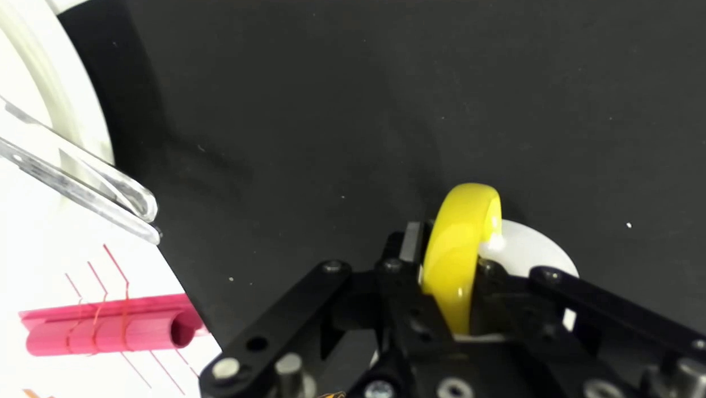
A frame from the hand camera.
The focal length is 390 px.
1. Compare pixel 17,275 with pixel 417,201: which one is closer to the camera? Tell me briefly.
pixel 417,201
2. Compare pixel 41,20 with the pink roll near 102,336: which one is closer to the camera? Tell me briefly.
pixel 41,20
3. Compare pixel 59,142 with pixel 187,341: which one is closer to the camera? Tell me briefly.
pixel 59,142
